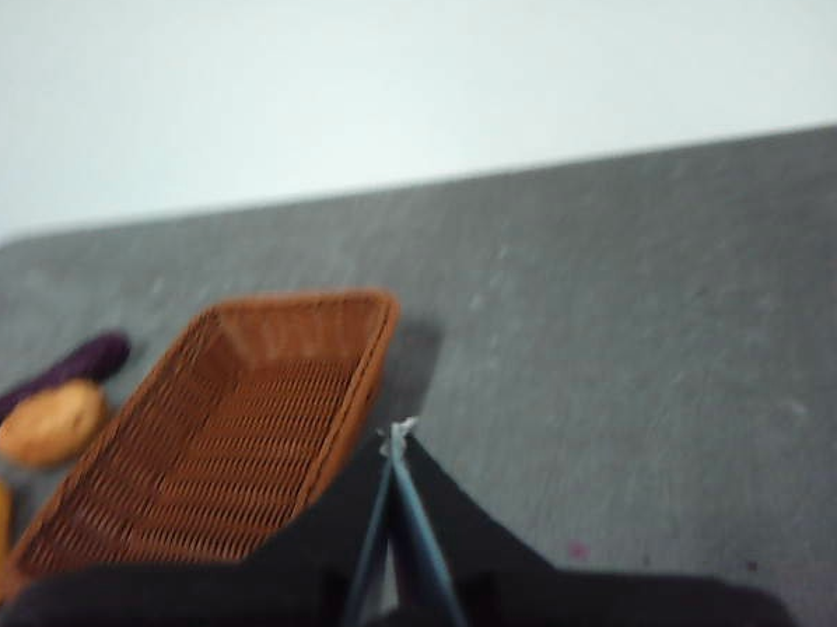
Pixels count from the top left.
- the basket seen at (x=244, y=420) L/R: left
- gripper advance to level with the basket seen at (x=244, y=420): 33.5 centimetres
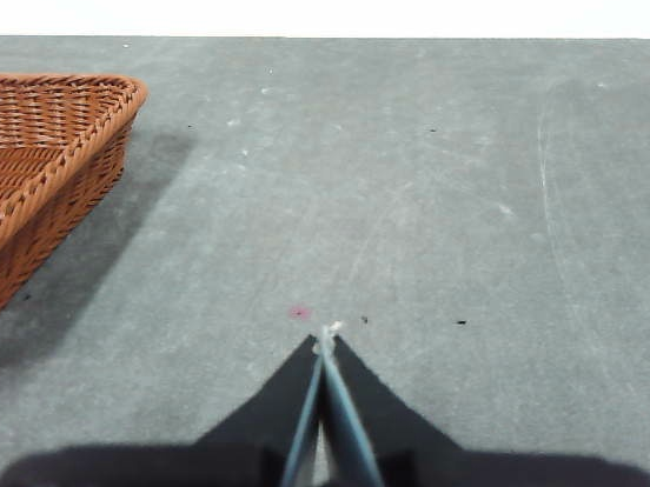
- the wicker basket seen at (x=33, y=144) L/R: left
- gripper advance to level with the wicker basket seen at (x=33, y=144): 32.0 centimetres
